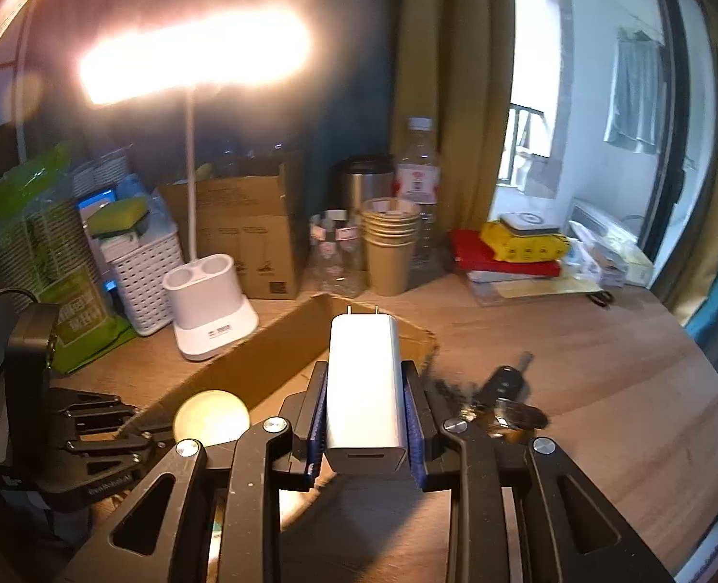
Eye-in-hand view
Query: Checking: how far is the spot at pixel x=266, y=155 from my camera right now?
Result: around 35.8 centimeters
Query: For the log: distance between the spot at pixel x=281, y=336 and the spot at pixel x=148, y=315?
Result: around 20.1 centimeters
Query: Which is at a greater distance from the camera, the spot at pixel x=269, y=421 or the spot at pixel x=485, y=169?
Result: the spot at pixel x=485, y=169
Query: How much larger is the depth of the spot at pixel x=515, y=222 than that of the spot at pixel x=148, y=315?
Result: around 7.8 centimeters
